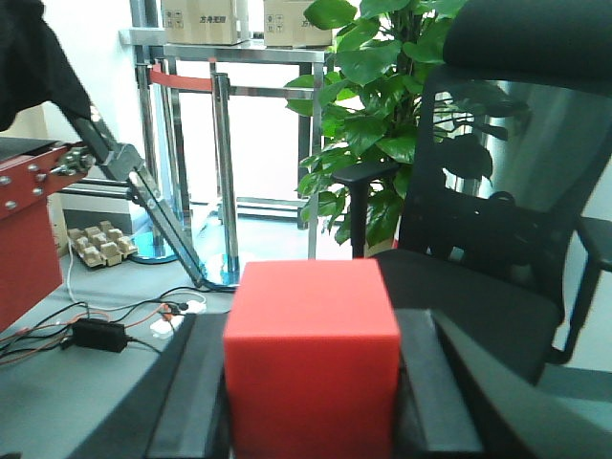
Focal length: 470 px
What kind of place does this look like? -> An indoor workspace or lab
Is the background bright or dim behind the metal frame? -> Bright
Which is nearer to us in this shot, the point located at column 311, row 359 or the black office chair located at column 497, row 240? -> the point located at column 311, row 359
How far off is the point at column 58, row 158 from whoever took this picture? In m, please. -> 1.109m
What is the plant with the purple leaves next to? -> The leaves are green, not purple; it's next to the chair
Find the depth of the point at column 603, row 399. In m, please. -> 1.393m
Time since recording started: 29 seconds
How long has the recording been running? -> The recording has been running for 29 seconds.
